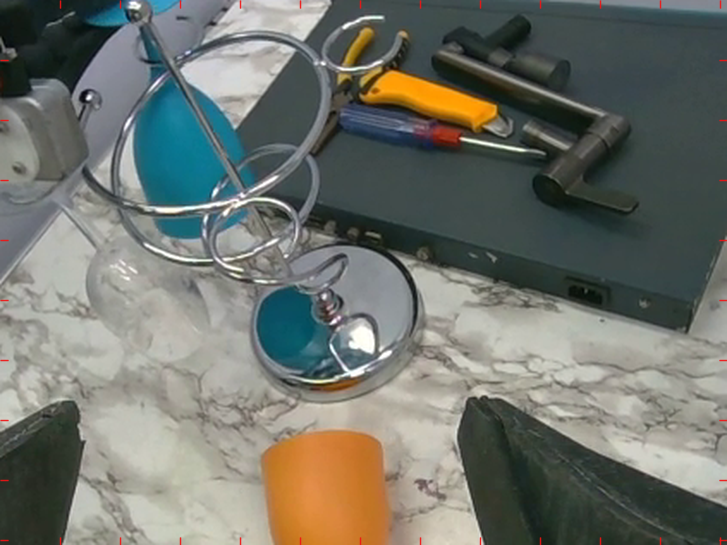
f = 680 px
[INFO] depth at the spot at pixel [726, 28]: 60.0 cm
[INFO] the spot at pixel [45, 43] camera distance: 35.4 cm
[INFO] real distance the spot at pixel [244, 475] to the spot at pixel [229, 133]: 25.7 cm
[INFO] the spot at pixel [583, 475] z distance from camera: 9.9 cm
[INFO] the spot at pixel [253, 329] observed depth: 55.5 cm
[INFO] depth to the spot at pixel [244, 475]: 50.7 cm
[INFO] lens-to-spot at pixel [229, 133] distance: 47.8 cm
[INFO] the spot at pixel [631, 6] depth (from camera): 69.2 cm
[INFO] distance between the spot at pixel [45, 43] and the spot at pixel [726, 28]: 53.3 cm
